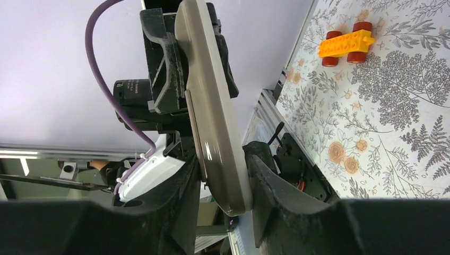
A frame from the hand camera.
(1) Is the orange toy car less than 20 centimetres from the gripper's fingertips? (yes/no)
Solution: No
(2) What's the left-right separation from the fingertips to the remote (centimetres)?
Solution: 0.7 left
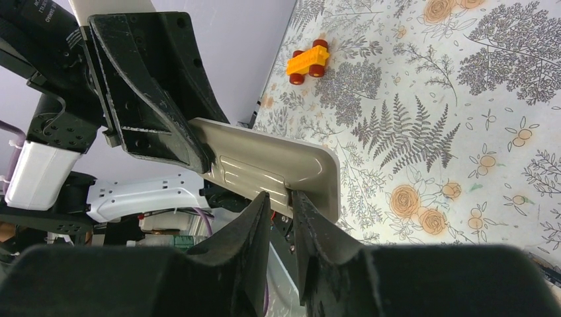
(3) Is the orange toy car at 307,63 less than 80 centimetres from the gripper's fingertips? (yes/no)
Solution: Yes
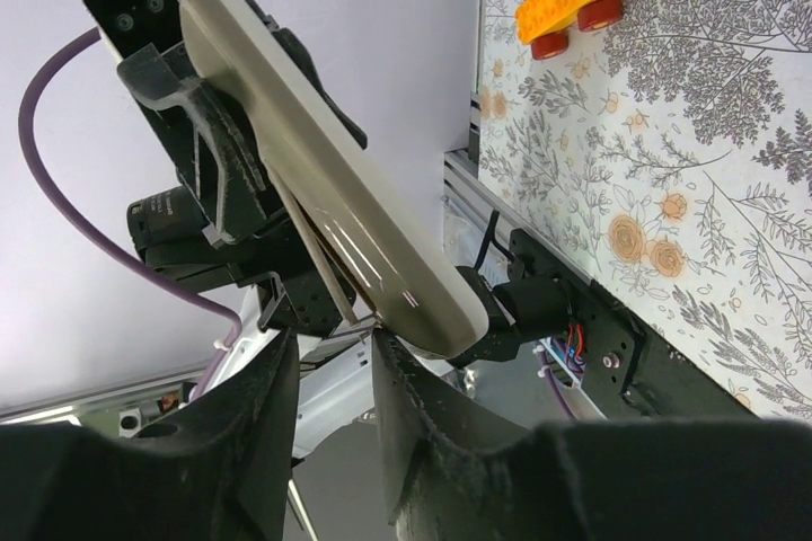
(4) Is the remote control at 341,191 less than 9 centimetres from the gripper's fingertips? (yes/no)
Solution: Yes
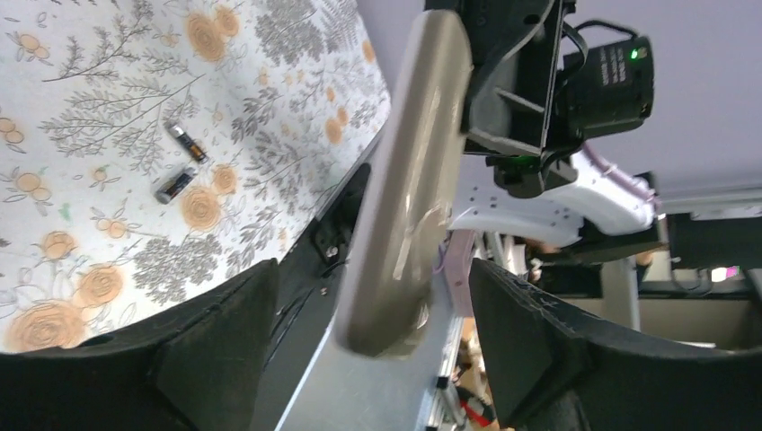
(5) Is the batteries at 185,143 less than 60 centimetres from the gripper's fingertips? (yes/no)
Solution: Yes
